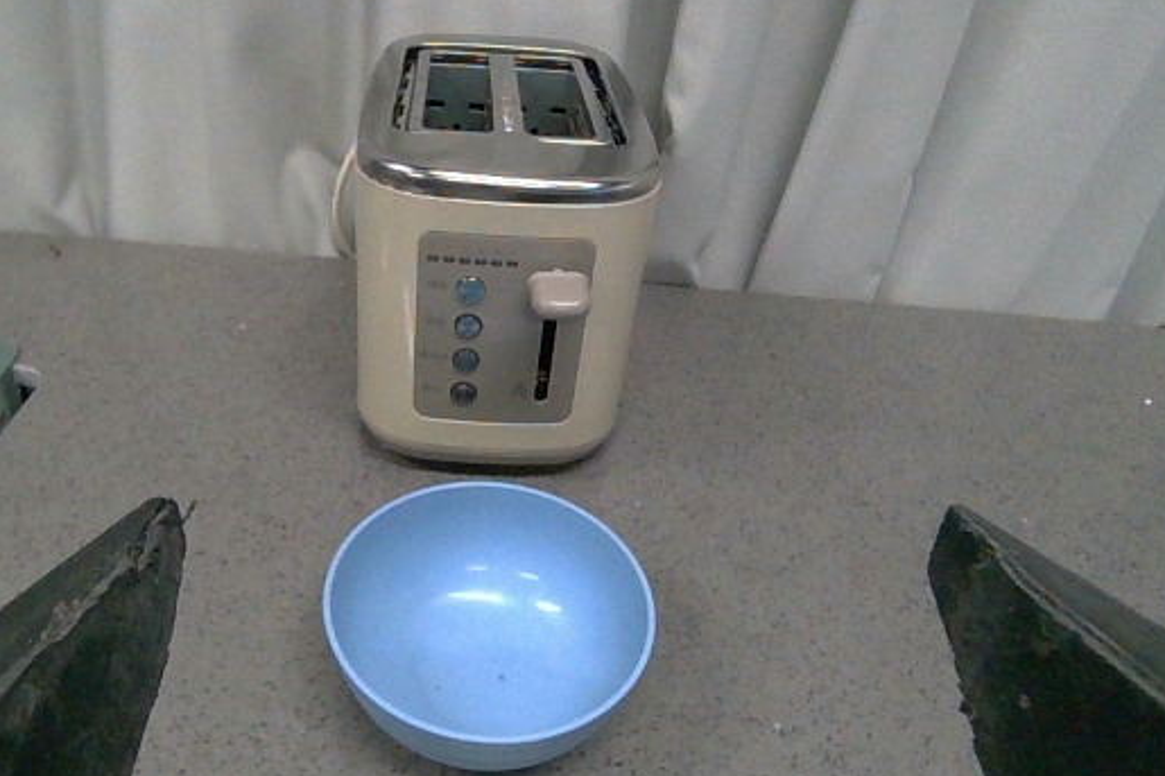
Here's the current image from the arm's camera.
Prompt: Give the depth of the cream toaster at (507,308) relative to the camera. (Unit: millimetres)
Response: 448

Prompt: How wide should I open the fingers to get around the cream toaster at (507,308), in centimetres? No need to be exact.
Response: 15

